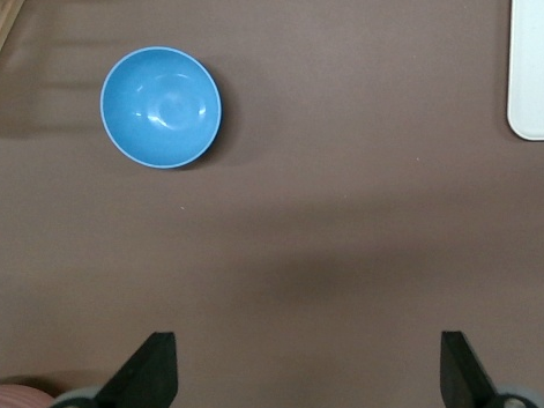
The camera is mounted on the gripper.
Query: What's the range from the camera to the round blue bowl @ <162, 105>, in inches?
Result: Around 21.0 in.
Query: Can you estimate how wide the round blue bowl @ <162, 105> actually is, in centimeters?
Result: Around 13.3 cm.
